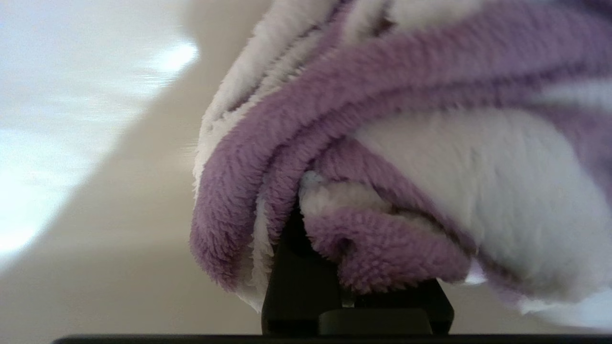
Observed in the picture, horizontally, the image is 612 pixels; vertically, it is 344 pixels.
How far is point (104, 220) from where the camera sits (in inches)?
5.99

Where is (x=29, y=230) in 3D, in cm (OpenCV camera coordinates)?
(-13.8, 2.8, 15.6)

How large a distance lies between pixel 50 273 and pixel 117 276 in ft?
0.121

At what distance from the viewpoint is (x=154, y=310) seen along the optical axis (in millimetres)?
172

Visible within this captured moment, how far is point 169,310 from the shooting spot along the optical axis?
0.558 feet

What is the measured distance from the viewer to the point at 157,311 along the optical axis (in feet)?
0.562

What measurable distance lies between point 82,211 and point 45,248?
0.113 ft

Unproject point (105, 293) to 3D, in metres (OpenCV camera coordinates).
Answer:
(-0.110, 0.065, 0.171)

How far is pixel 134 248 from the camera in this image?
15.7 centimetres

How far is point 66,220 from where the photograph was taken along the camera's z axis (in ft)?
0.501

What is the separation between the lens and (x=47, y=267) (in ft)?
0.541

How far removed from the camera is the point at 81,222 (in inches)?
6.02

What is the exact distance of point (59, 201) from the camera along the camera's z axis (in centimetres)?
14.8

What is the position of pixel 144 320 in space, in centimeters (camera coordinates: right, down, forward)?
(-9.2, 8.3, 17.7)
